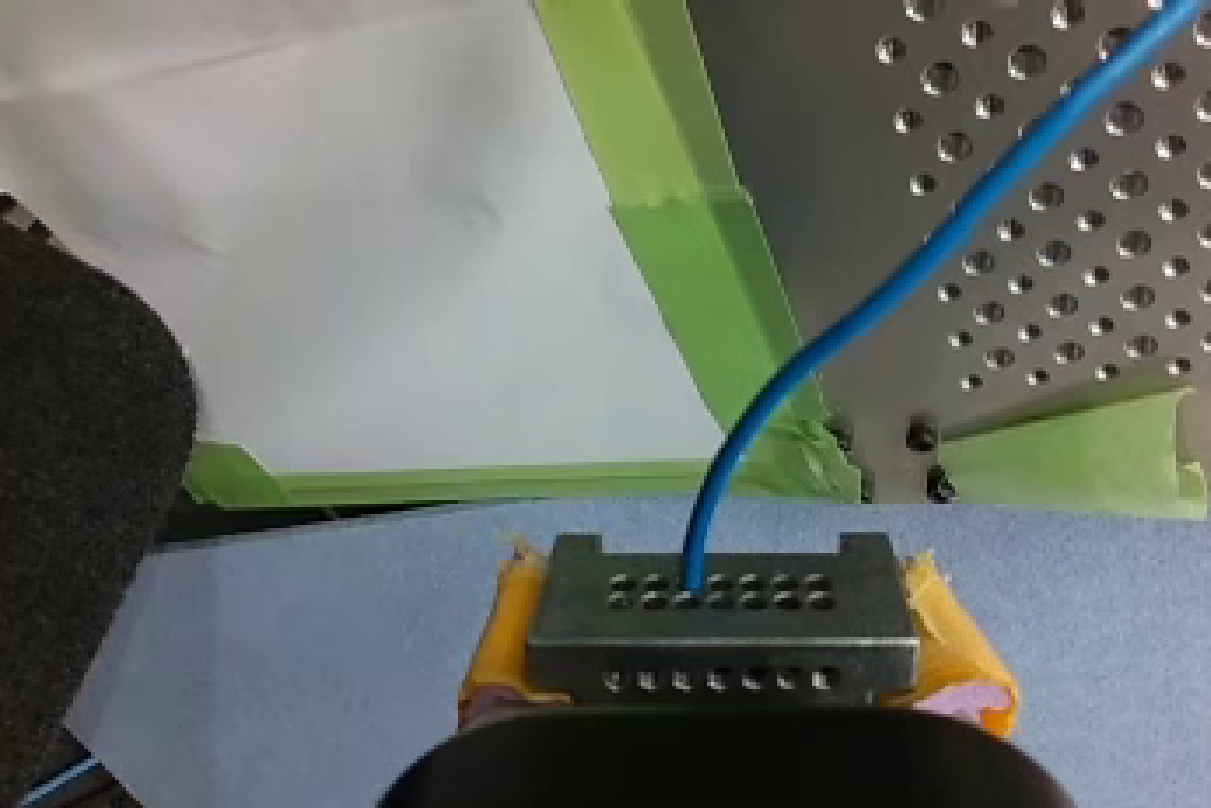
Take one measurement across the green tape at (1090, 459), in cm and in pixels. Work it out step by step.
Real size ~ 7.7 cm
Edges: (939, 454), (1177, 454)
Size in the image = 1177 - 939 = 238 px
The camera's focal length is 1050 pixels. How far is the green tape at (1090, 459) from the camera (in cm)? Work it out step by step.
Depth = focal length * real size / size in the image = 1050 * 7.7 / 238 = 34.0 cm
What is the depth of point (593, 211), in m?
0.318
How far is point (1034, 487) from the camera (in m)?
0.363
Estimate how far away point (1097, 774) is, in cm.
54.6
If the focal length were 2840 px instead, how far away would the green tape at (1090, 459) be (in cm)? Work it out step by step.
Depth = focal length * real size / size in the image = 2840 * 7.7 / 238 = 91.9 cm
